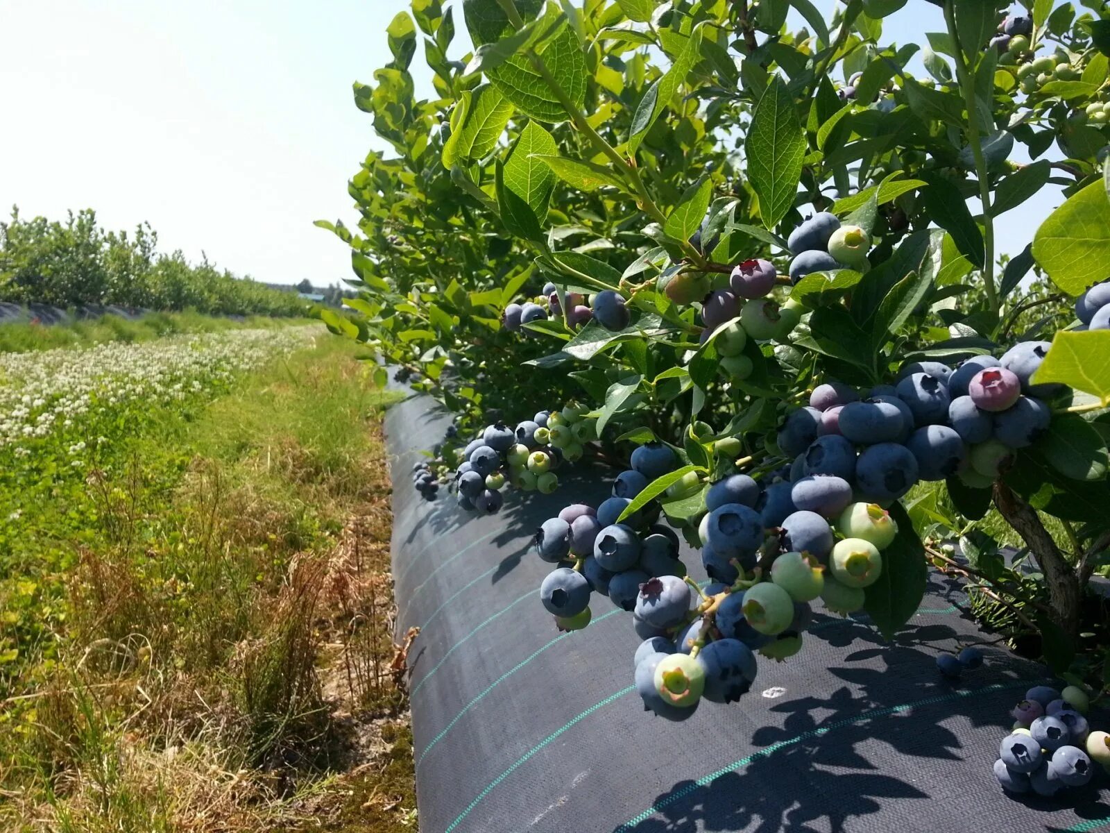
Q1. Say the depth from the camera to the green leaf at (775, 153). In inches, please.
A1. 11.4 inches.

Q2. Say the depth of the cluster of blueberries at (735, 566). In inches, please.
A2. 10.1 inches.

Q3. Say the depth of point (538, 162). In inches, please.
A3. 12.5 inches.

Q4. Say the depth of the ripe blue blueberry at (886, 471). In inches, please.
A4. 9.6 inches.

